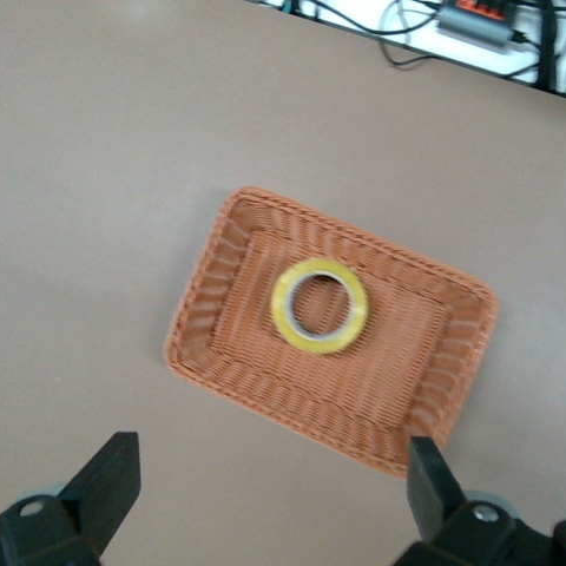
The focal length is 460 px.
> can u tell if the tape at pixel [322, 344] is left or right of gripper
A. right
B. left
A. right
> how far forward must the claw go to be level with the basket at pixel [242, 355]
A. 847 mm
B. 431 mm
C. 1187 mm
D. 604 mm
B. 431 mm
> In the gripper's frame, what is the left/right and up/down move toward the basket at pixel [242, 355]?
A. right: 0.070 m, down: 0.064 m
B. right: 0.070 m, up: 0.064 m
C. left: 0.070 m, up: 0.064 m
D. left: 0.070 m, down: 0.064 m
D. left: 0.070 m, down: 0.064 m
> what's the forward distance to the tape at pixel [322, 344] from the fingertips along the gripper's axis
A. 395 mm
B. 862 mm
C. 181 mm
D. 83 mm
A. 395 mm
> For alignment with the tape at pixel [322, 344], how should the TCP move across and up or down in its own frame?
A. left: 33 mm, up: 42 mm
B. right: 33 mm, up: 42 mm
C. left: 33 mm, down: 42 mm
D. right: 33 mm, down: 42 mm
D. right: 33 mm, down: 42 mm
